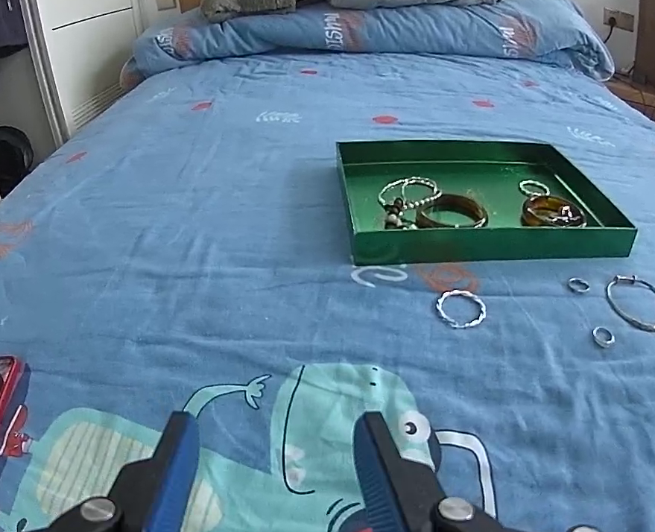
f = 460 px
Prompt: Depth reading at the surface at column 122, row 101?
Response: 105.1 cm.

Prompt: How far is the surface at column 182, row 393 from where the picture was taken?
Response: 30.1 cm.

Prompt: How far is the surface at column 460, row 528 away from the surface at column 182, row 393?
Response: 26.6 cm.

